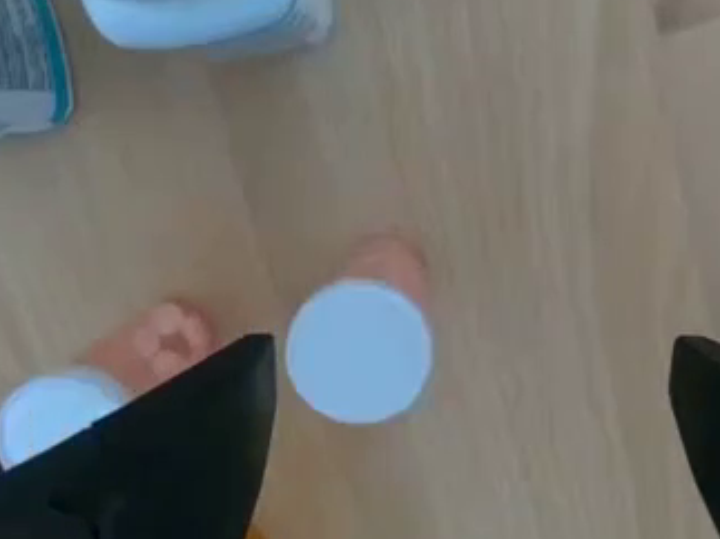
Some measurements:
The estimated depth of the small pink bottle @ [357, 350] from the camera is 131 mm.
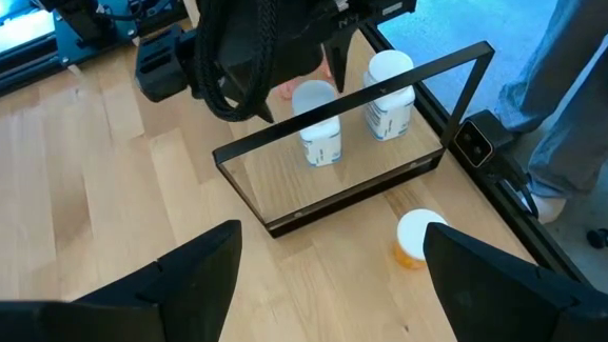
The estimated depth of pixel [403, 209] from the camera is 374 mm.
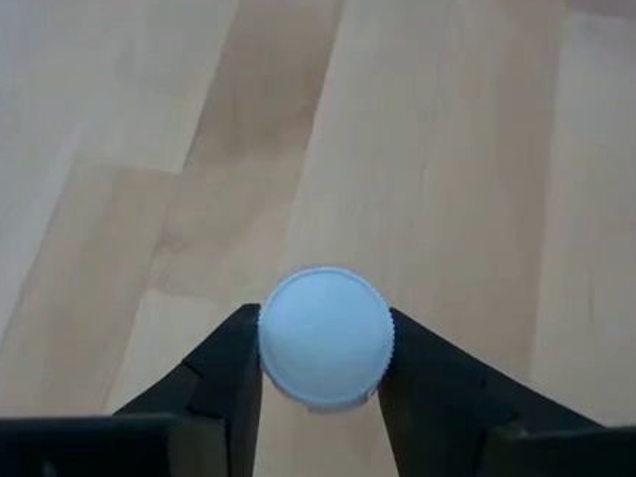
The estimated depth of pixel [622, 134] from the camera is 196 mm.
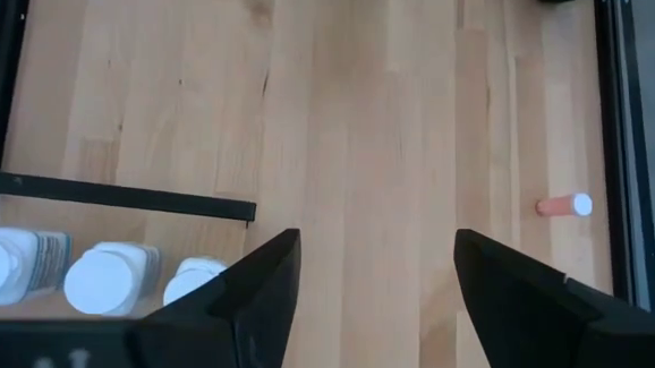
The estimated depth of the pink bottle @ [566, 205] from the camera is 430 mm.
